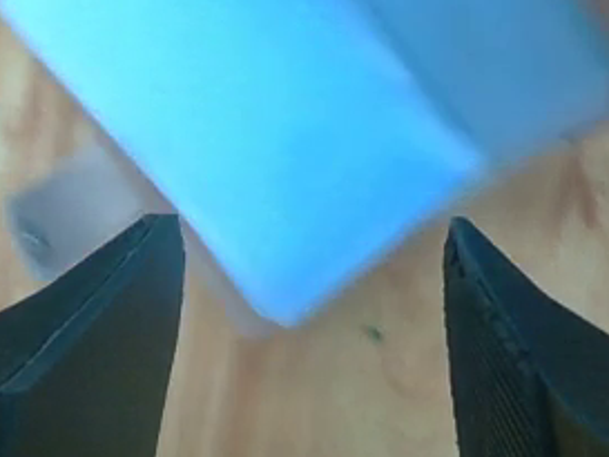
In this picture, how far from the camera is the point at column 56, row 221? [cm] 24.9 cm
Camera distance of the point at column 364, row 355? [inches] 10.2 in
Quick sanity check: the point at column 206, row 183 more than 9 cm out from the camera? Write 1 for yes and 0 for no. 1
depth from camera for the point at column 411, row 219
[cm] 20.9 cm
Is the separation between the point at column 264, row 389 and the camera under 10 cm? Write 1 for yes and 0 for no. 0
